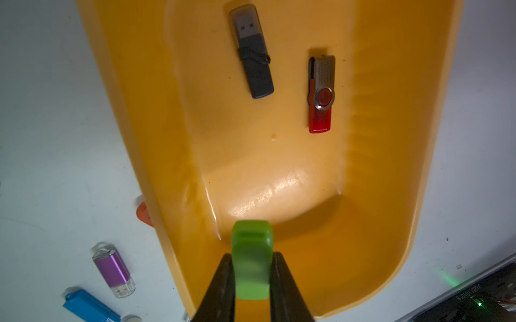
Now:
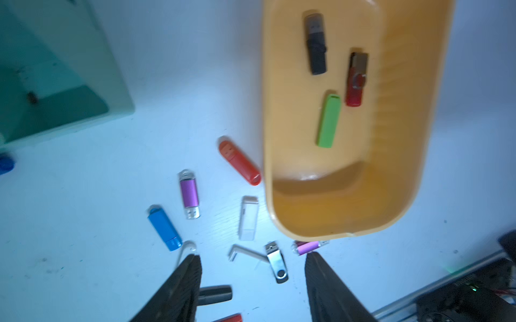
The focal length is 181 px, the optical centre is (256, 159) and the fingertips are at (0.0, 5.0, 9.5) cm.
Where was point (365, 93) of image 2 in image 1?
[334, 112]
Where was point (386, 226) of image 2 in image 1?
[370, 296]
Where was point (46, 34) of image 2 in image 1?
out of view
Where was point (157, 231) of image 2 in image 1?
[81, 318]
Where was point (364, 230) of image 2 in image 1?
[338, 307]
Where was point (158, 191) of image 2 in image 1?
[70, 272]
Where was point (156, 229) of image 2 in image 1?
[79, 316]
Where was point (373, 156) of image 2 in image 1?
[352, 190]
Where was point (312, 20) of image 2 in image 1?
[241, 17]
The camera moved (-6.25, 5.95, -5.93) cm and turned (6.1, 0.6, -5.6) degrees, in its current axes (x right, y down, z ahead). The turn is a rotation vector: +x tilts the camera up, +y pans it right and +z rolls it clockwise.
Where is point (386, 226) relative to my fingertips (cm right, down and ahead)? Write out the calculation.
In image 1: (370, 296)
Lens distortion: small
Without the rotation = (370, 296) rotated by (-6.1, -0.6, 5.6) degrees = (362, 340)
Parallax in y = 340 − 226 = 114 px
Pixels from centre = 340 − 159 = 181 px
Depth = (focal length × move down − pixels from centre × move ahead) ÷ parallax = (181 × 5.95 − 181 × (-5.93)) ÷ 114 = (1076.95 − (-1073.33)) ÷ 114 = 2150.28 ÷ 114 = 18.9 cm
Right of the camera ≈ 13.6 cm
Down from the camera ≈ 6.6 cm
Offset = (right, down, depth) − fingertips = (13.6, 6.6, 18.9) − (0.0, 5.0, 9.5) = (13.6, 1.6, 9.4) cm
Between the fingers? no
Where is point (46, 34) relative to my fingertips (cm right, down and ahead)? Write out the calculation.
In image 1: out of view, so can't triangulate
Depth ≈ 10.4 cm
Right of the camera ≈ -12.1 cm
Down from the camera ≈ -6.7 cm
Offset = (right, down, depth) − fingertips = (-12.1, -6.7, 10.4) − (0.0, 5.0, 9.5) = (-12.1, -11.7, 0.9) cm
Between the fingers? no
